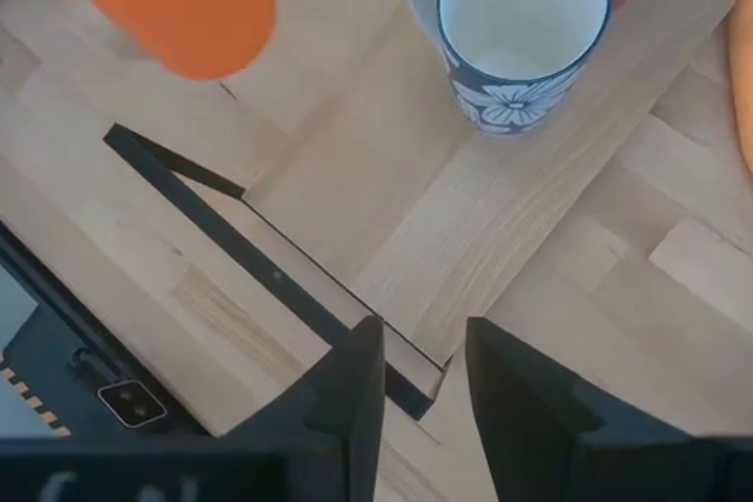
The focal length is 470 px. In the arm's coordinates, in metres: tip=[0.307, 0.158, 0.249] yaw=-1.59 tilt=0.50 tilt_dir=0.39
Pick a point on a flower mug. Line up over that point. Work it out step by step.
Flower mug: pixel (521, 50)
Going straight down, the gripper lands at: (476, 313)
Offset right in the image ~ 0.030 m
Offset up in the image ~ 0.134 m
Image right, in the arm's axes = (cos(yaw), sin(yaw)) = (cos(-1.59), sin(-1.59)) = (-0.019, -1.000)
Image up, in the arm's axes = (-sin(yaw), cos(yaw)) = (1.000, -0.019)
Move = offset right * image right + offset up * image up = 0.030 * (-0.019, -1.000) + 0.134 * (1.000, -0.019) = (0.133, -0.033) m
Goal = tip + move = (0.307, 0.158) + (0.133, -0.033) = (0.440, 0.125) m
Length of the move = sqrt(0.133**2 + (-0.033)**2) = 0.137 m
Lined up before the move (within 0.02 m)? 0.137 >= 0.02, so no
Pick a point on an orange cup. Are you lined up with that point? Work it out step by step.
Orange cup: pixel (191, 32)
Going straight down, the gripper lands at: (476, 313)
Offset right in the image ~ -0.141 m
Offset up in the image ~ 0.152 m
Image right, in the arm's axes = (cos(yaw), sin(yaw)) = (cos(-1.59), sin(-1.59)) = (-0.019, -1.000)
Image up, in the arm's axes = (-sin(yaw), cos(yaw)) = (1.000, -0.019)
Move = offset right * image right + offset up * image up = -0.141 * (-0.019, -1.000) + 0.152 * (1.000, -0.019) = (0.155, 0.138) m
Goal = tip + move = (0.307, 0.158) + (0.155, 0.138) = (0.462, 0.296) m
Length of the move = sqrt(0.155**2 + 0.138**2) = 0.208 m
Lined up (within 0.02 m)? 0.208 >= 0.02, so no
